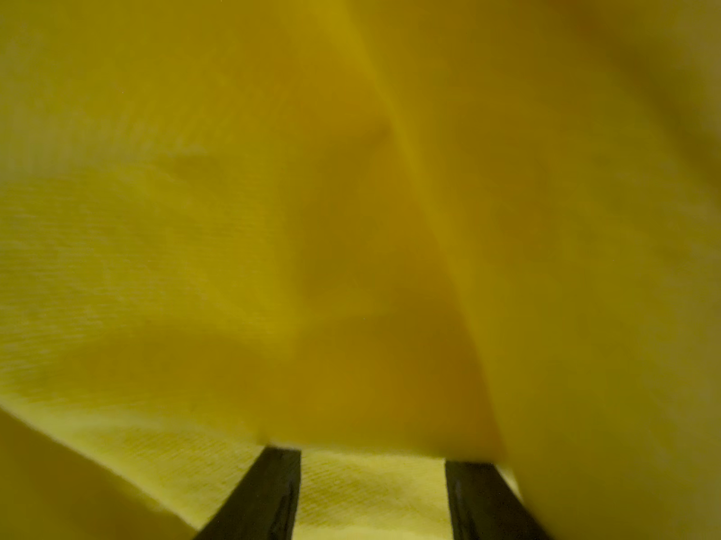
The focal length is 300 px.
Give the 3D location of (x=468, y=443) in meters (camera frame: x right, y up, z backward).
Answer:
(0.028, -0.041, -0.076)

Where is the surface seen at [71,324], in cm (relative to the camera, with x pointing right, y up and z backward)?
(-7.1, -1.3, -7.8)

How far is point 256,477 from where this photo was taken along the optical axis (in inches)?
2.82

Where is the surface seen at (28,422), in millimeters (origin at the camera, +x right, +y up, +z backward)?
(-89, -38, -85)

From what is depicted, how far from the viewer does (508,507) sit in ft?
0.20

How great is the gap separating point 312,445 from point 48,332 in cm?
7.0

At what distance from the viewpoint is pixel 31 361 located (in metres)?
0.08

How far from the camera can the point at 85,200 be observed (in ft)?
0.24

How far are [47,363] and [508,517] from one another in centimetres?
11.3

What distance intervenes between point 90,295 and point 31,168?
0.093 ft

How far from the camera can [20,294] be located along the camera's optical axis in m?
0.08

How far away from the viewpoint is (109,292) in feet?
0.25

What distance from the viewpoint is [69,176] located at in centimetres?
7.1

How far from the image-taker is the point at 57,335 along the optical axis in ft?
0.26

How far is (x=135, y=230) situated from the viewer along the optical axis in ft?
0.24
